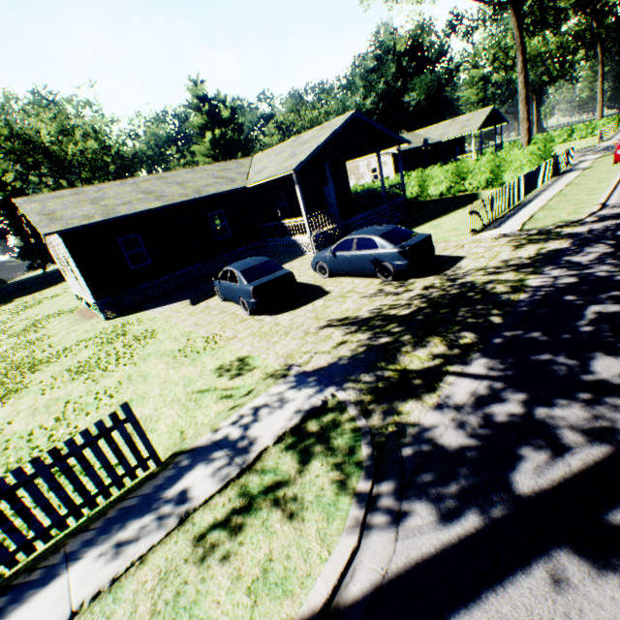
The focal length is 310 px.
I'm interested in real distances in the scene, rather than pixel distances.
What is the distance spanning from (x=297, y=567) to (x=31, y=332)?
21.0 metres

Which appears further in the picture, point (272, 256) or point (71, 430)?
point (272, 256)

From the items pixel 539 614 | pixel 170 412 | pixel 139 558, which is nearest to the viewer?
pixel 539 614

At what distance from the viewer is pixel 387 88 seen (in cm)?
5281

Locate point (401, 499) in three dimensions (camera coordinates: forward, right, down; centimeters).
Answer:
(369, 109, 225)

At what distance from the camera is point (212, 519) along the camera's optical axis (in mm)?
3973

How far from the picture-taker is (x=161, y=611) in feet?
10.4

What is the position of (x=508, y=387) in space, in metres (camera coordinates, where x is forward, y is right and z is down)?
(4.88, 3.12, 1.21)

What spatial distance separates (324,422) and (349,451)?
75 cm

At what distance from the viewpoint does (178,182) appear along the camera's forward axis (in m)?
18.8

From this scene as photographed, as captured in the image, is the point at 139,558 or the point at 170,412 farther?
the point at 170,412

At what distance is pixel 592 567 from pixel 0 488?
21.3 feet

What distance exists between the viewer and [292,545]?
11.3 feet

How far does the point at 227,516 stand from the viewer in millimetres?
3959

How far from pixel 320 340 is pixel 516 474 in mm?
4940

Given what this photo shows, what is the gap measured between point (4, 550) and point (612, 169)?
28.0 metres

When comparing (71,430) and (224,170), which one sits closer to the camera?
(71,430)

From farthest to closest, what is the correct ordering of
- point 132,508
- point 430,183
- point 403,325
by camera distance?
point 430,183
point 403,325
point 132,508

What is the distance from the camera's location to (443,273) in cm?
990

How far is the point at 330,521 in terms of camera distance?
11.7 feet

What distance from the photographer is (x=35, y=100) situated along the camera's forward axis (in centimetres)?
6962

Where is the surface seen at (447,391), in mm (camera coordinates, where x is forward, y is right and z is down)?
(5109, 2259, 1349)

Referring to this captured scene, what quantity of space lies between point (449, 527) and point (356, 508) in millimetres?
998
